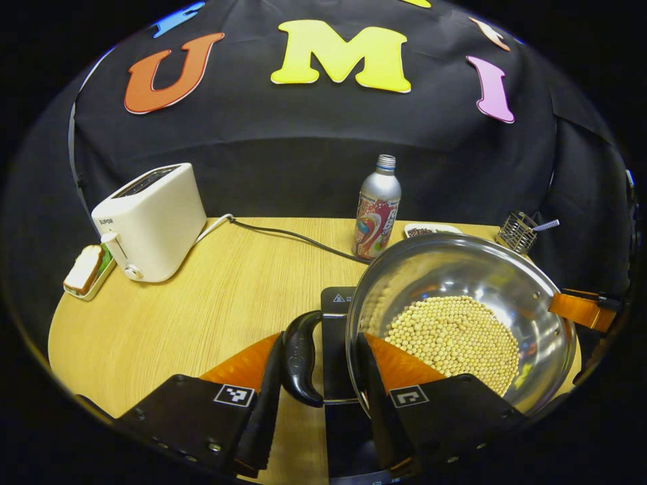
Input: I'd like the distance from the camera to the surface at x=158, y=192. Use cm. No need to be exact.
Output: Roughly 25 centimetres from the viewpoint.
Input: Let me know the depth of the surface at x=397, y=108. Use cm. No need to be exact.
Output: 41 centimetres.
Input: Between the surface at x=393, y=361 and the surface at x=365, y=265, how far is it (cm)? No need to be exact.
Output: My estimate is 25 centimetres.
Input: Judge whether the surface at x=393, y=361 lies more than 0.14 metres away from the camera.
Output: No
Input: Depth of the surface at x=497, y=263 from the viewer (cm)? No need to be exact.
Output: 20 centimetres.
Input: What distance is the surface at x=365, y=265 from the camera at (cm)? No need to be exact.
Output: Looks like 34 centimetres.
